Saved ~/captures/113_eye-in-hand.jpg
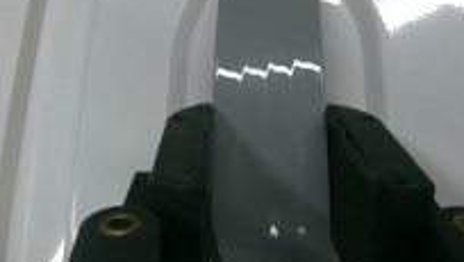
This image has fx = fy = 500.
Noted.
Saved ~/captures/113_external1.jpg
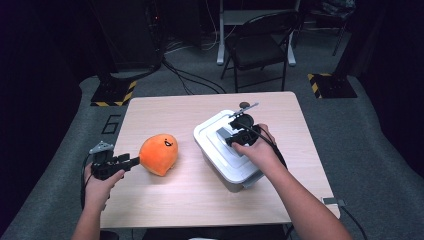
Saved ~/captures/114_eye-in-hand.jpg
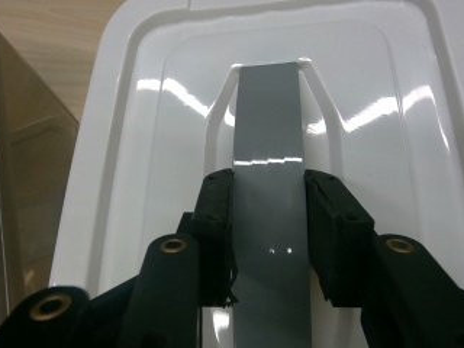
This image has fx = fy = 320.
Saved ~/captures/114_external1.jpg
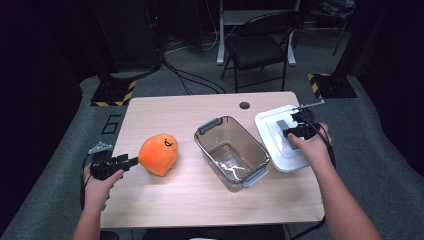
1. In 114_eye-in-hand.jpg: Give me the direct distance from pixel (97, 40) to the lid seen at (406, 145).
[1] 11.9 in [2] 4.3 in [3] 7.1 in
1
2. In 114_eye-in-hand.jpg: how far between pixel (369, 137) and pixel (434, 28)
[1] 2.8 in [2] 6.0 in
1
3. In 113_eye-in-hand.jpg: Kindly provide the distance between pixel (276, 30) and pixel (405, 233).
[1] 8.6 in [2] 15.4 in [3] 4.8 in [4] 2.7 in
4
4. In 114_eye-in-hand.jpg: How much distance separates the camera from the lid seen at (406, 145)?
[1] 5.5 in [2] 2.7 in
1
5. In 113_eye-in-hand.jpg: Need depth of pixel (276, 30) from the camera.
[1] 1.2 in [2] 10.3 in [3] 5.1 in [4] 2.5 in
3
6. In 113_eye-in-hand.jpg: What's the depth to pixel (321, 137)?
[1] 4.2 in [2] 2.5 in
1
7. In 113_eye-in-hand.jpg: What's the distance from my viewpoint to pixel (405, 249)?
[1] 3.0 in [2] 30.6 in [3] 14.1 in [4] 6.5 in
1
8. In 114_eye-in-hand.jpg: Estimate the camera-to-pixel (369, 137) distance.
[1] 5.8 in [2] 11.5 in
1
